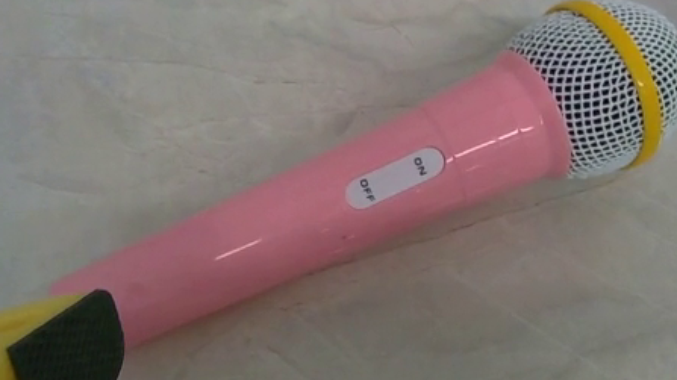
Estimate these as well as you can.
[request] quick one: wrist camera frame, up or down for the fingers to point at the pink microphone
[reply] up
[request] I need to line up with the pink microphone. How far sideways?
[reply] right 4.6cm
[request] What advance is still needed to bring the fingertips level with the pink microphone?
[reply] 7.0cm
